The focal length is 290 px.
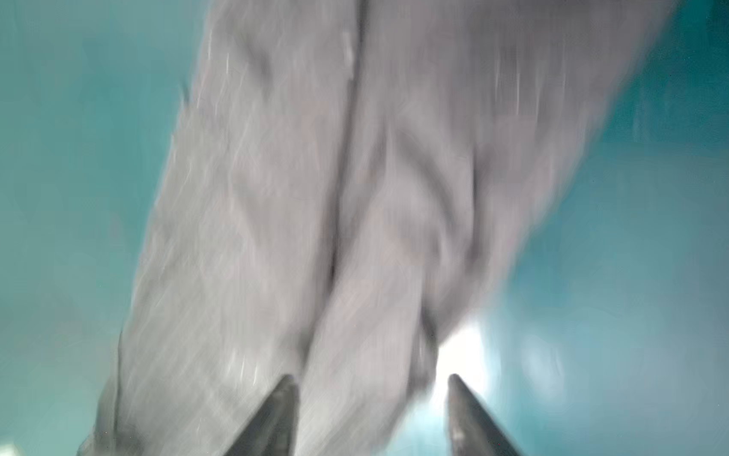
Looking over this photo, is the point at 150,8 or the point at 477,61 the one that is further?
the point at 150,8

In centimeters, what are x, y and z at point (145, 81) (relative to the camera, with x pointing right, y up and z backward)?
(-17.4, 10.9, -22.7)

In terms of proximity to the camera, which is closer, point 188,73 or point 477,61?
point 477,61

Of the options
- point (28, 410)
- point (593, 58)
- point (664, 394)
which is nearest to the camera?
point (593, 58)

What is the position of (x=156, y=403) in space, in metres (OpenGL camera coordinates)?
(-0.223, -0.176, -0.305)

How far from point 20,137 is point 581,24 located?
0.465m

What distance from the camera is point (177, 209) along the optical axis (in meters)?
0.244

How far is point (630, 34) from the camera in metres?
0.152

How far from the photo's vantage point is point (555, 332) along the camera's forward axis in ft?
0.640

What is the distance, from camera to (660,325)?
0.589ft

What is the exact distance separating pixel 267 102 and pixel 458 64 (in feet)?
0.416

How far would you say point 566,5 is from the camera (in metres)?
0.155

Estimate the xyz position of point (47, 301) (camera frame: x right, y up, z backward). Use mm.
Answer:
(-356, -77, -318)

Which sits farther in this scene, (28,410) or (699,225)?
(28,410)

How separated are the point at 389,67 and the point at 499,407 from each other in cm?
23.7

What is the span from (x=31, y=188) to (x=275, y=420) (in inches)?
15.24

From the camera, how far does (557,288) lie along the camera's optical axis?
7.43 inches

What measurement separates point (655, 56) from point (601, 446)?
0.235m

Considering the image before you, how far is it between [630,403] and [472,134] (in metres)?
0.197

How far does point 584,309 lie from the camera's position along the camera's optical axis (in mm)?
188

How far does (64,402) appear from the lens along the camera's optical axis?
0.357 meters

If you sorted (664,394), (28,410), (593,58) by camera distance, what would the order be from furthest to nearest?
(28,410)
(664,394)
(593,58)

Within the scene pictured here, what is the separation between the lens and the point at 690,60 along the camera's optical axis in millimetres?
149
